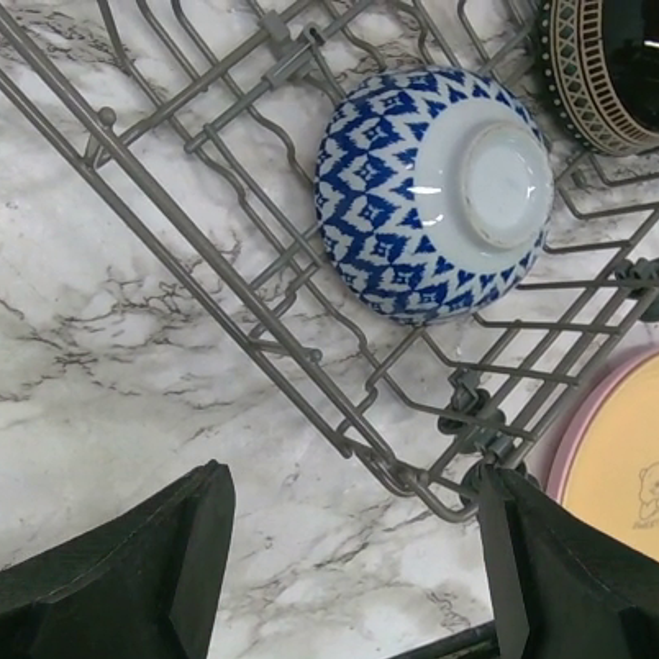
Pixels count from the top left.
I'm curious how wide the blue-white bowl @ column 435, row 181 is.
Approximately 9.7 centimeters.
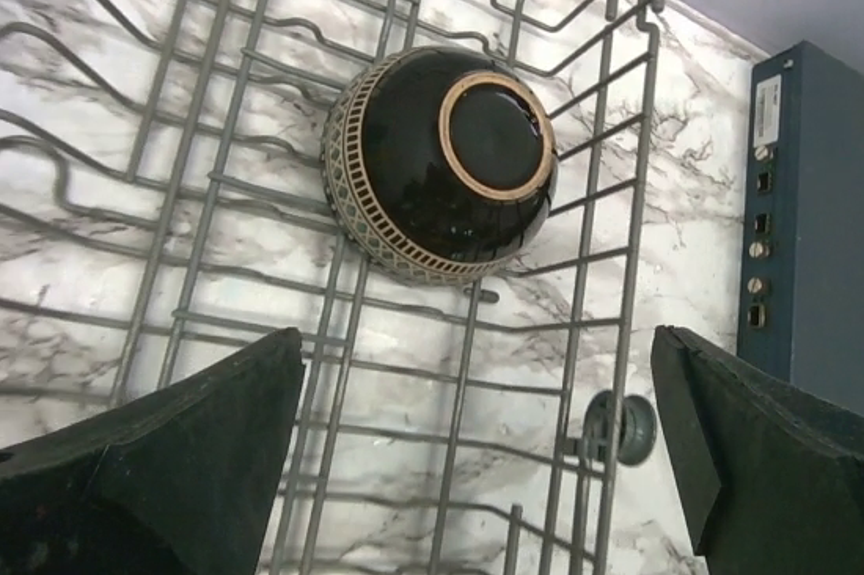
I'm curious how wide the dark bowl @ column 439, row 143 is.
Approximately 10.2 centimeters.
